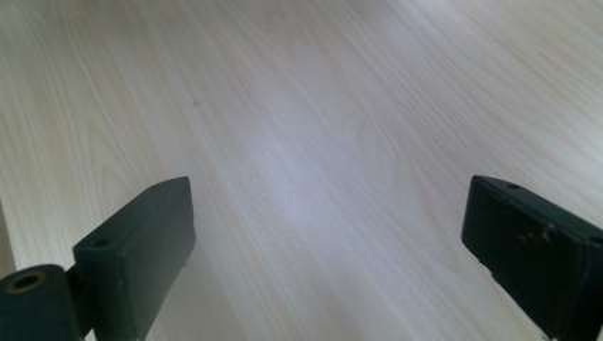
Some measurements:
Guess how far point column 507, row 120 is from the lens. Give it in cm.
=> 23 cm.
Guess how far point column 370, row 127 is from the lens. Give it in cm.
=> 23 cm.
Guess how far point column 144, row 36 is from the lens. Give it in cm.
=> 27 cm.
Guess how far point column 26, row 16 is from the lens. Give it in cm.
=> 28 cm.
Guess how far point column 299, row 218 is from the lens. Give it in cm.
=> 20 cm.
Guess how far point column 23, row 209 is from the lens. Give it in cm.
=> 21 cm.
